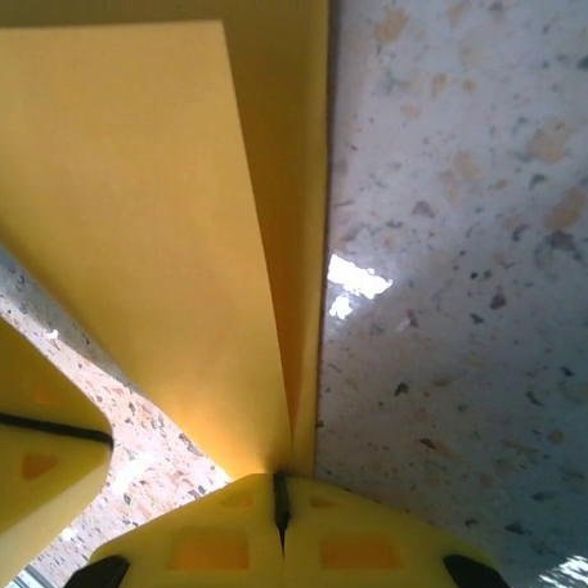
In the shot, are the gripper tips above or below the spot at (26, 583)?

above

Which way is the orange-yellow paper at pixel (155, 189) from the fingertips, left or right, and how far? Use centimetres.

left by 1.7

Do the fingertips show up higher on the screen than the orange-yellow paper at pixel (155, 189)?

no

